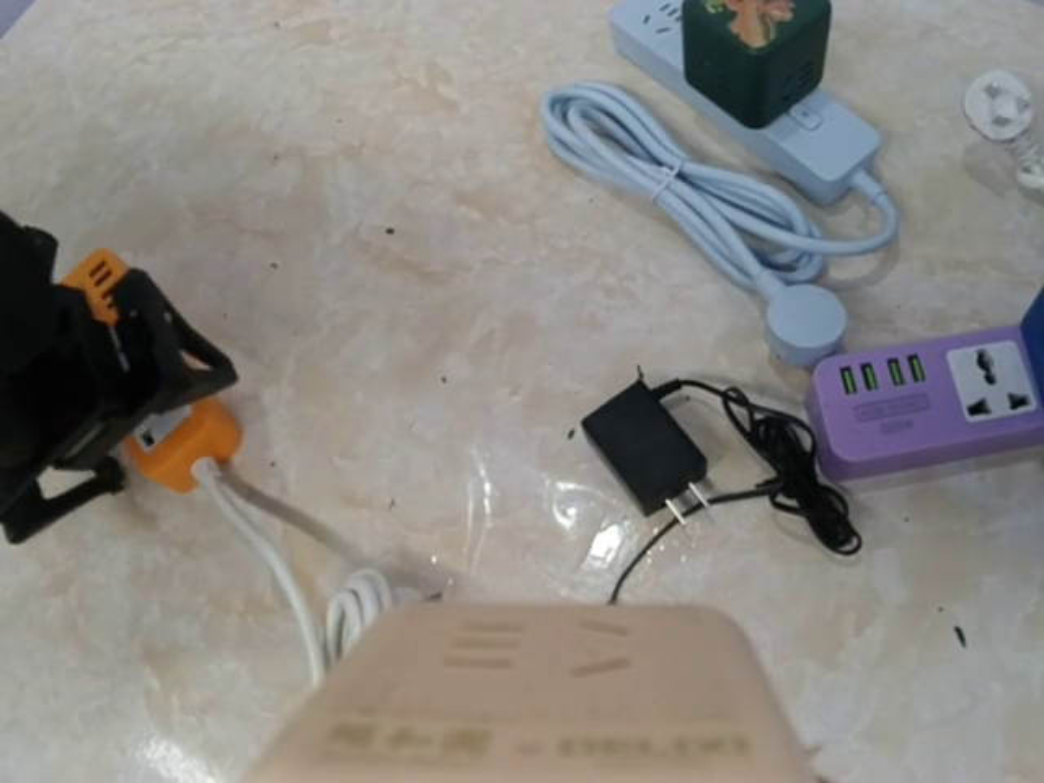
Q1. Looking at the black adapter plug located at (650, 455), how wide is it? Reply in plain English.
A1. Close to 35 millimetres.

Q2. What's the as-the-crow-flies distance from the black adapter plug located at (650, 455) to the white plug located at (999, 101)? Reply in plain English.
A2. Just about 249 millimetres.

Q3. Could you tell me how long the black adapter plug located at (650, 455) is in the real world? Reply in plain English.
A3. My estimate is 52 millimetres.

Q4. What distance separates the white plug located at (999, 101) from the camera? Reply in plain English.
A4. Roughly 364 millimetres.

